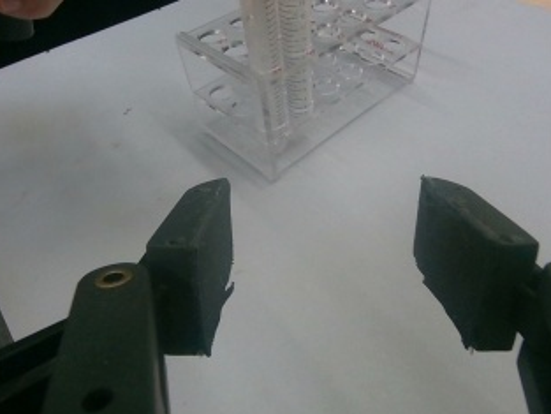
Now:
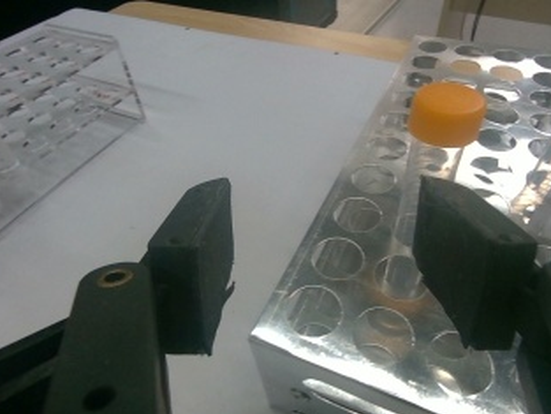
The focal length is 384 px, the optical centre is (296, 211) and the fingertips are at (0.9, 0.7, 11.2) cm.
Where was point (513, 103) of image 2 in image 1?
out of view
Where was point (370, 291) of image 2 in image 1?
out of view
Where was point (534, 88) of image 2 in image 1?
out of view
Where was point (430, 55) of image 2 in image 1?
out of view
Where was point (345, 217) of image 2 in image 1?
out of view
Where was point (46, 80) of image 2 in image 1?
[363, 20]
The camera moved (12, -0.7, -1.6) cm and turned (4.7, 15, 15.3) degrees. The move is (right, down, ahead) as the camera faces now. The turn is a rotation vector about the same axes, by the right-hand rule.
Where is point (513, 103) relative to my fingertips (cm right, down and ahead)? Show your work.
Same point in image 1: out of view, so can't triangulate
Depth by eye ≈ 20.5 cm
Right of the camera = (x - centre x) × depth / focal length = (513 - 296) × 20.5 / 384 = 11.6 cm
Down from the camera = (y - centre y) × depth / focal length = (103 - 211) × 20.5 / 384 = -5.8 cm
From the fingertips = (right, down, depth) - fingertips = (11.6, -5.8, 20.5) - (0.9, 0.7, 11.2) = (10.7, -6.5, 9.3) cm
Between the fingers? no
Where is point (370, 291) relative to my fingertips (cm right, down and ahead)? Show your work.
Same point in image 1: out of view, so can't triangulate
Depth by eye ≈ 13.2 cm
Right of the camera = (x - centre x) × depth / focal length = (370 - 296) × 13.2 / 384 = 2.5 cm
Down from the camera = (y - centre y) × depth / focal length = (291 - 211) × 13.2 / 384 = 2.8 cm
From the fingertips = (right, down, depth) - fingertips = (2.5, 2.8, 13.2) - (0.9, 0.7, 11.2) = (1.6, 2.1, 2.0) cm
Between the fingers? no
